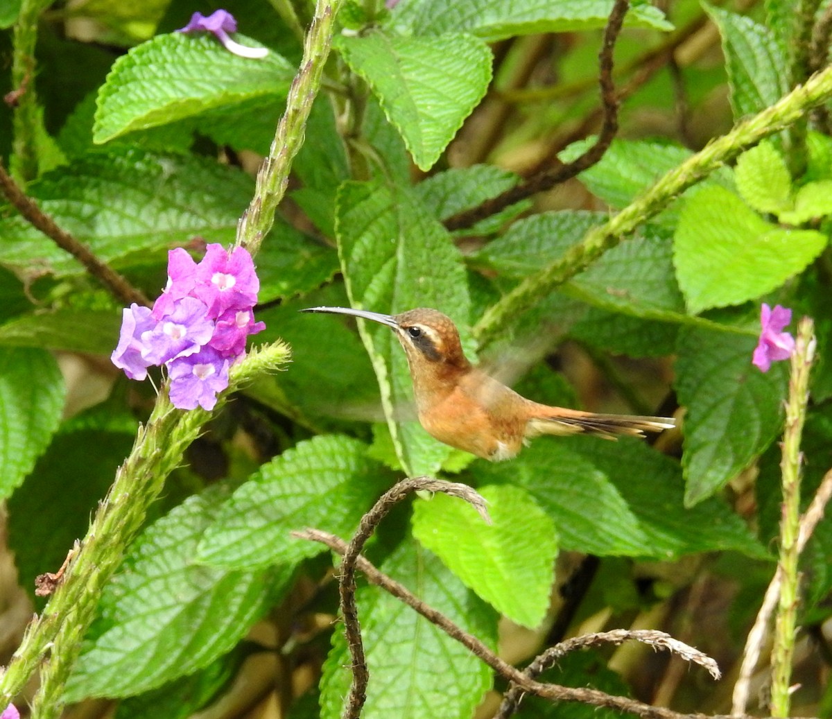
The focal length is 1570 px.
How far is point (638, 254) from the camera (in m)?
0.442
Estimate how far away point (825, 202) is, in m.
0.429
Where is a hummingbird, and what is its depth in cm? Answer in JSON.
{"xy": [480, 394], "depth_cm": 41.5}
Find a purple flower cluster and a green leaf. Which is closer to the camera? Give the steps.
Purple flower cluster: pixel (194, 325), depth ≈ 31.1 cm
Green leaf: pixel (399, 285), depth ≈ 40.4 cm
Compare the depths: 31.1 < 40.4
Answer: purple flower cluster
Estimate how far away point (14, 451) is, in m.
0.419
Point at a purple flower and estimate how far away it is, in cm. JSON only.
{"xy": [221, 32], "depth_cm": 41.9}
